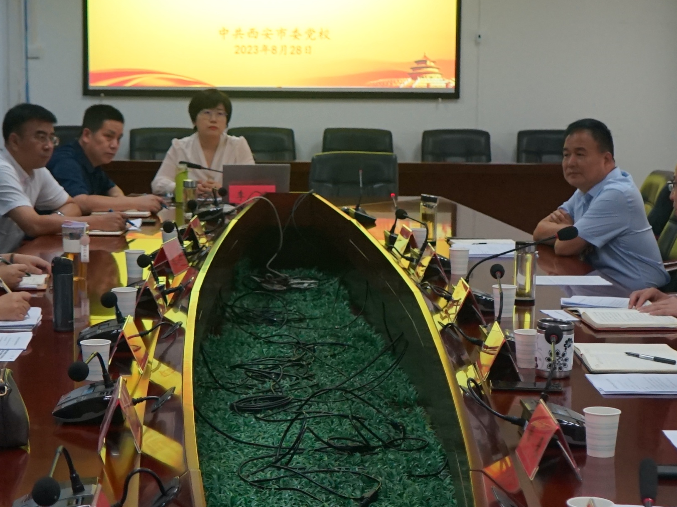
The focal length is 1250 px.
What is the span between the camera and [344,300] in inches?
198

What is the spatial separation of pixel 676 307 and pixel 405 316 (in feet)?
2.66

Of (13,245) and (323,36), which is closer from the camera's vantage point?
(13,245)

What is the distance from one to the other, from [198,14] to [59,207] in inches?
133

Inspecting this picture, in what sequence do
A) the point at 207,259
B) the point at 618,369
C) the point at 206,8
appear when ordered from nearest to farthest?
the point at 618,369, the point at 207,259, the point at 206,8

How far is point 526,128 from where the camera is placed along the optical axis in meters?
8.82

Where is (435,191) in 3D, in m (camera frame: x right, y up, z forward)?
(0.58, 0.38, 7.53)

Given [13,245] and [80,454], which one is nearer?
[80,454]

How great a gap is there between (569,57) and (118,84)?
10.4ft

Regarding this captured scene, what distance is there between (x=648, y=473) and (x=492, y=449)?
1.15 ft

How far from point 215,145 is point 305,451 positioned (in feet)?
10.9

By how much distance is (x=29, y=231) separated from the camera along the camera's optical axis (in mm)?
4864

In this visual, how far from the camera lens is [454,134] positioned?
338 inches

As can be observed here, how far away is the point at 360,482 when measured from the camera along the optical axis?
9.85 feet

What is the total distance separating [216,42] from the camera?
853cm

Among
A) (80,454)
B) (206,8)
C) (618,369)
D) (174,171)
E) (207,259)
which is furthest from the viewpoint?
(206,8)

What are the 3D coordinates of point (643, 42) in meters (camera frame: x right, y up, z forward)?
(2.15, 1.49, 8.79)

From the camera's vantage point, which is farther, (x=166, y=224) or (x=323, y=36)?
(x=323, y=36)

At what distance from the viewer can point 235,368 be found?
4.00 m

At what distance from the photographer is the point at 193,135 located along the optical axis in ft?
21.2

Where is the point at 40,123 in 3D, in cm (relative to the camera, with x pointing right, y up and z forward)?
(-121, 53, 503)

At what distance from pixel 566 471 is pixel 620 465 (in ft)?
0.31

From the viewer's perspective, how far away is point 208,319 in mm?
4184
